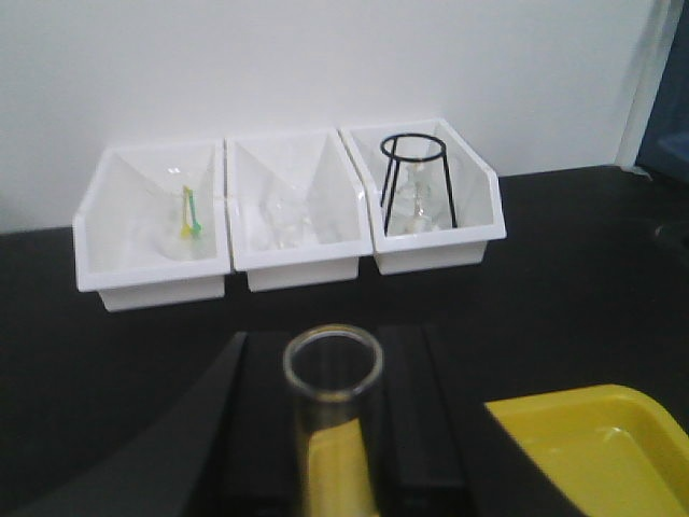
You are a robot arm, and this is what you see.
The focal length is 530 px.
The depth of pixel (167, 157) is 72.3 cm.
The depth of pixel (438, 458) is 7.8 cm.
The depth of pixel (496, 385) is 50.7 cm.
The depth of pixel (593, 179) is 84.0 cm.
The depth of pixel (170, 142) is 72.7 cm.
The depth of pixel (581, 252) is 68.3 cm.
